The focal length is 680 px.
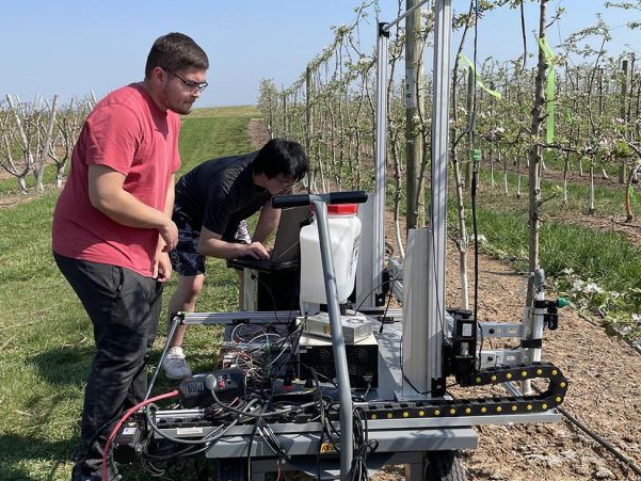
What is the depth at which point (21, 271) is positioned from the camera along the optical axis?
7742 millimetres

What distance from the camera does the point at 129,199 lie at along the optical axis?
242cm

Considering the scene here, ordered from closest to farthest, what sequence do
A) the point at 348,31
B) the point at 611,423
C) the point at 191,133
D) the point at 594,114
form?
the point at 611,423 < the point at 348,31 < the point at 594,114 < the point at 191,133

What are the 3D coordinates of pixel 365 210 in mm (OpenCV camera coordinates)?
(242, -161, 3680)

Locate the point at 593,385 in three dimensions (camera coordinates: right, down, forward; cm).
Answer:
(150, 80, 374)

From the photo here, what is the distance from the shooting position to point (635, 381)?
379cm

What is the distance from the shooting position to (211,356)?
15.0 ft

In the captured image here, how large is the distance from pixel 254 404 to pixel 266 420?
13cm

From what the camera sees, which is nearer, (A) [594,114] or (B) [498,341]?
(B) [498,341]

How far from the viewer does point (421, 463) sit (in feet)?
7.59

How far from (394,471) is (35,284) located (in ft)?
17.4

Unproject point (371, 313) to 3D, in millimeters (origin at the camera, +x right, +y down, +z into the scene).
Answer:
(269, 381, 3591)

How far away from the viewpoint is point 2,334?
5.42 meters

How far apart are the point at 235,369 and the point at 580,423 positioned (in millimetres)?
1729

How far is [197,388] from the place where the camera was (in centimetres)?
238

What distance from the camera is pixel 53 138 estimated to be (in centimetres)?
2375

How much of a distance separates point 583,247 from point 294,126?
1190 cm

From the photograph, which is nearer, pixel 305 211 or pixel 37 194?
pixel 305 211

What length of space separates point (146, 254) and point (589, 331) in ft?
10.7

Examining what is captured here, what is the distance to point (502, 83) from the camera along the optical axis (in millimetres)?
16819

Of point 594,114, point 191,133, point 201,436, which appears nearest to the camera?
point 201,436

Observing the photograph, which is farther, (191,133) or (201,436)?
(191,133)

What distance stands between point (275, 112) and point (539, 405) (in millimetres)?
22634
